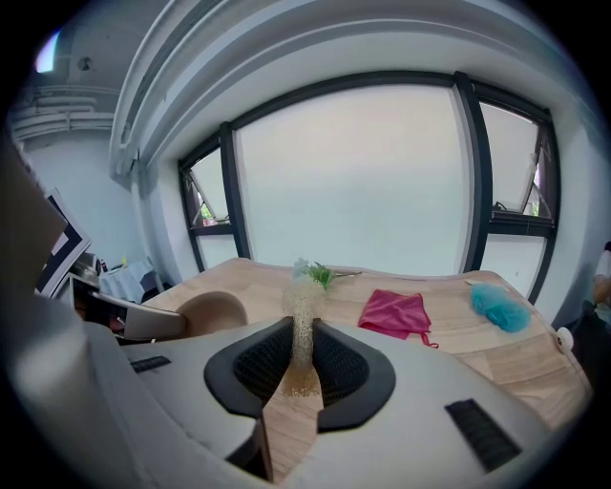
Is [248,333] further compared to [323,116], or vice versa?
[323,116]

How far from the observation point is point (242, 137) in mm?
932

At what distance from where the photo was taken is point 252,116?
2.657 ft

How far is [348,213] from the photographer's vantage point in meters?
0.82

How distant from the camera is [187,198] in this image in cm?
134.8

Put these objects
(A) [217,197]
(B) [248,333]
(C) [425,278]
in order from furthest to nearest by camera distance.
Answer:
(A) [217,197] → (C) [425,278] → (B) [248,333]

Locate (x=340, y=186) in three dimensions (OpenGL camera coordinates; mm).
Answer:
(202, 334, -798)

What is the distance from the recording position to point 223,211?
1.35 m

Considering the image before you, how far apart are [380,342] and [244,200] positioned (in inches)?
48.15

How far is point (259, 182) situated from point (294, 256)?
60.8 cm

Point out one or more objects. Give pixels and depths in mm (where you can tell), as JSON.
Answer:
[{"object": "scrubber", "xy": [304, 310], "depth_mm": 107}, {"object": "bowl", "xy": [206, 310]}]

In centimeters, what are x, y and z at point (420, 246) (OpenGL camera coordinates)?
(67.4, -1.9, -71.6)

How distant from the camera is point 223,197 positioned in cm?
127.0

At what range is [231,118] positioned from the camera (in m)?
0.83

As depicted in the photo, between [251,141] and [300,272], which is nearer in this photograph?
[300,272]

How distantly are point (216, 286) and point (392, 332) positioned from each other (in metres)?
0.61

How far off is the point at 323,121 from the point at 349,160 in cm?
30.3

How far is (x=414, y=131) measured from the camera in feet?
1.80
